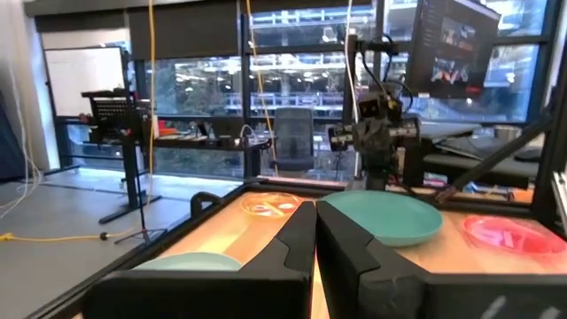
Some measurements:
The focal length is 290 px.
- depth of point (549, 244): 1.7 feet.
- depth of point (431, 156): 3.4 feet.
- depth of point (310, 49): 10.9 feet.
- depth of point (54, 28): 12.2 feet.
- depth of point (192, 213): 2.2 feet.
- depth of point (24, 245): 7.6 feet.
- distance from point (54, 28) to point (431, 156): 15.7 feet.
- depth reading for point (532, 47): 9.5 feet.
